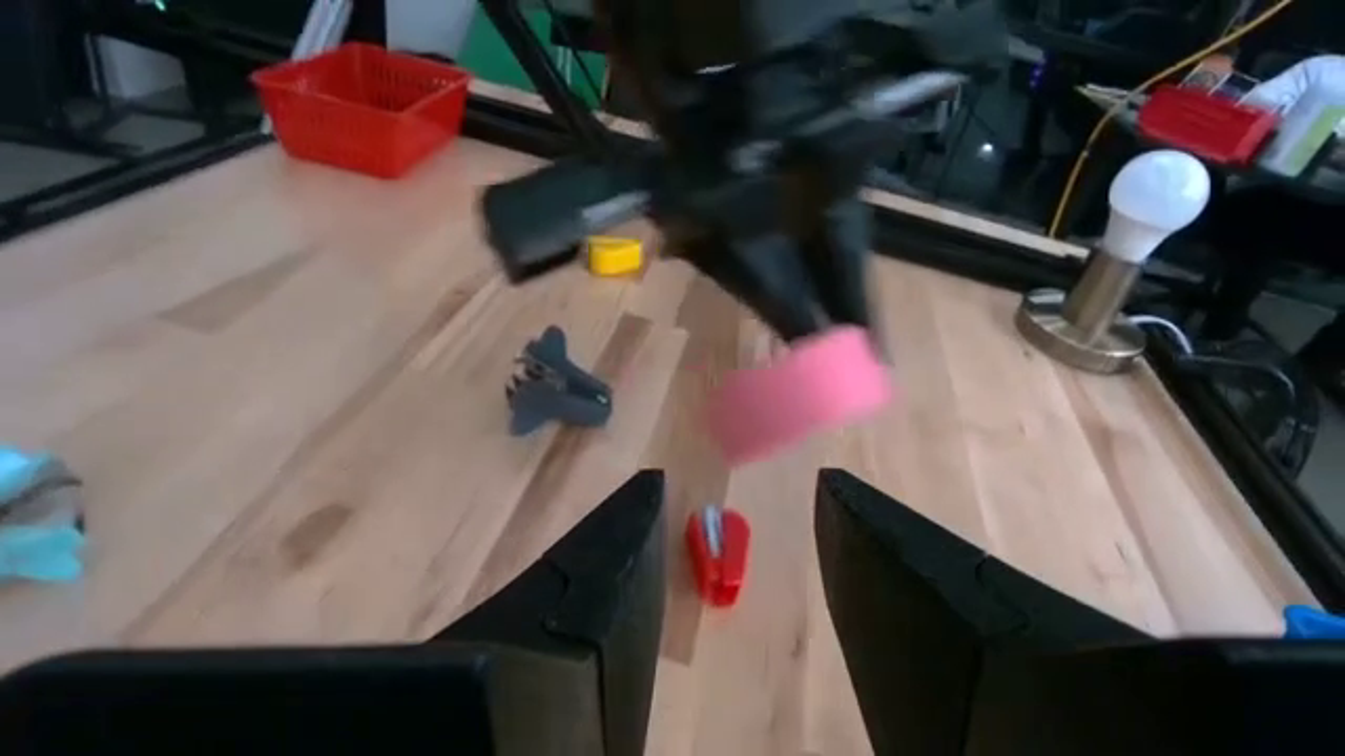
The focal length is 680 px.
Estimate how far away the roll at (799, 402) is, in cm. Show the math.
Physical span ≈ 2.5 cm
Edges: (779, 351), (812, 433)
Span in pixels = √((812 - 779)² + (433 - 351)²) = 88 px
Distance from the camera = focal length × physical span / span in pixels = 680 × 2.5 / 88 = 19.3 cm
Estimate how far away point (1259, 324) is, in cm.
282.4
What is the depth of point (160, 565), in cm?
23.6
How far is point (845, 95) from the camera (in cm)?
21.2
